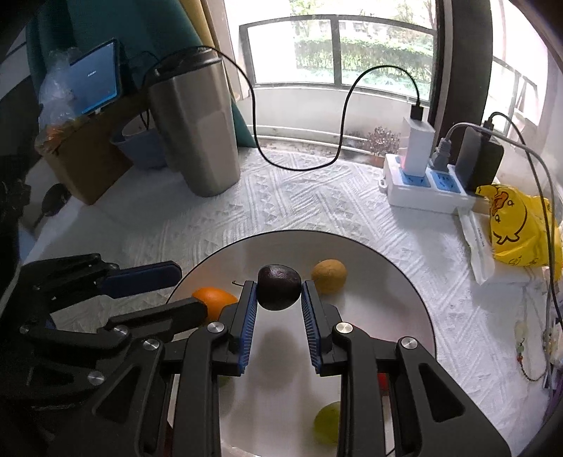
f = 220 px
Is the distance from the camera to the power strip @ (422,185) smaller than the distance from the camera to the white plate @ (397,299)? Nope
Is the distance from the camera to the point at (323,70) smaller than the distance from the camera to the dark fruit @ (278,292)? Nope
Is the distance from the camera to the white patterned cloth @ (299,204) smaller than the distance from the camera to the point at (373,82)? Yep
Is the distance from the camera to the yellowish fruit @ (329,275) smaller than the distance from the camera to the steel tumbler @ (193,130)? Yep
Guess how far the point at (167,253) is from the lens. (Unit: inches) ~7.9 in
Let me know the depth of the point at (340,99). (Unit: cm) ~138.7 cm
